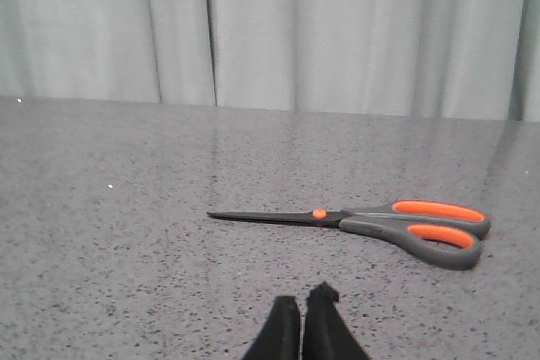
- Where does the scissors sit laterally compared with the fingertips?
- 0.077 m right or so.
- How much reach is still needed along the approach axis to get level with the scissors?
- 0.203 m in the pointing direction.
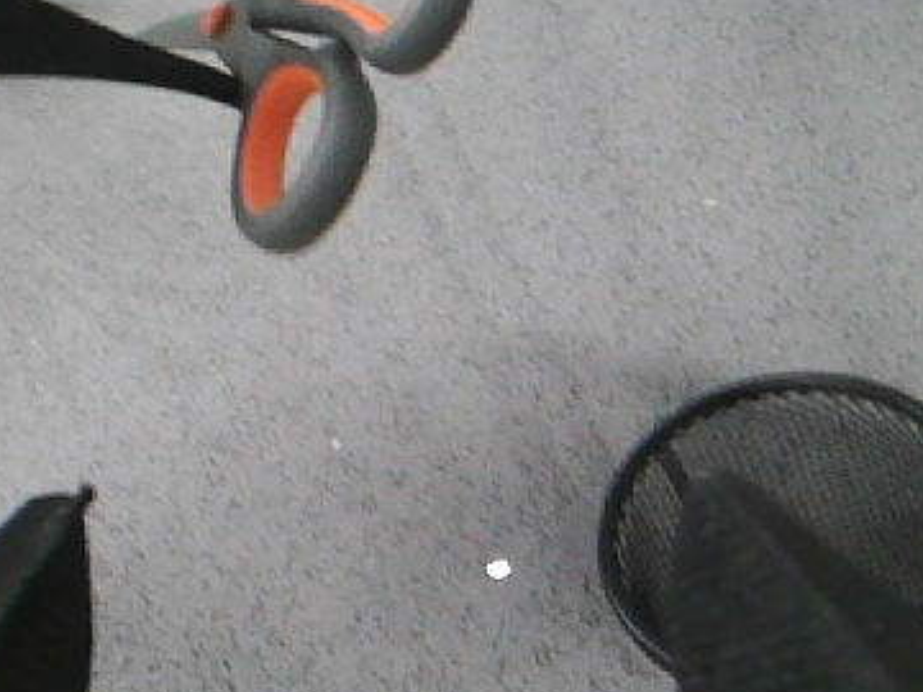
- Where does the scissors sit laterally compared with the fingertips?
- 0.018 m left or so.
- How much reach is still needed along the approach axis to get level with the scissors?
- 0.134 m in the pointing direction.
